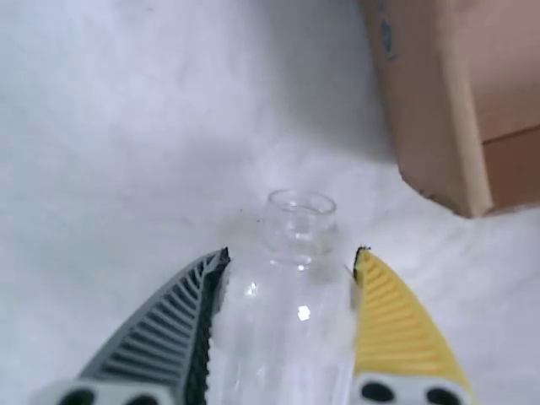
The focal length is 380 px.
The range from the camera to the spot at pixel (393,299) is 0.100 m.
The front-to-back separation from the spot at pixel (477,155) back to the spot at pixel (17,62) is 0.054 m.
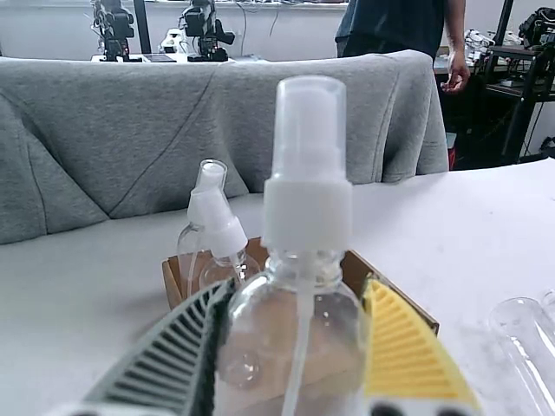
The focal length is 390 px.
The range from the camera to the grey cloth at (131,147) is 0.440 m.
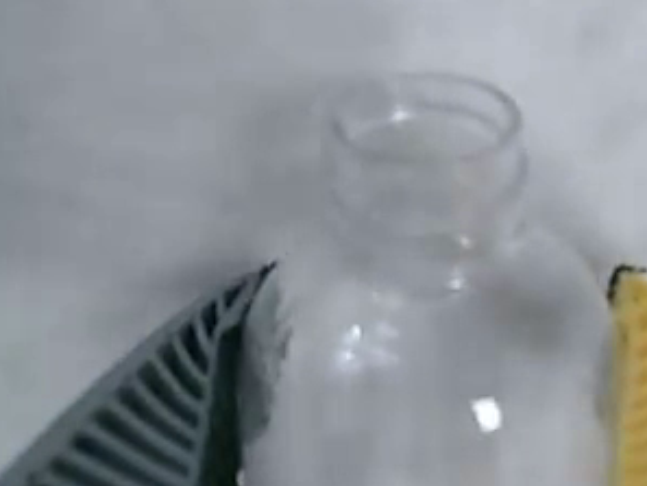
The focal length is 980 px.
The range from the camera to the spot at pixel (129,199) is 0.119 m.
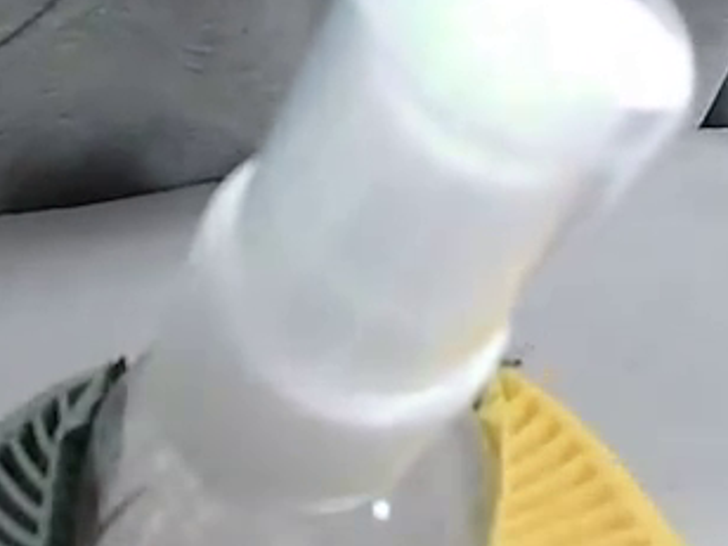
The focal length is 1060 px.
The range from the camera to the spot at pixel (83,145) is 0.292 m.
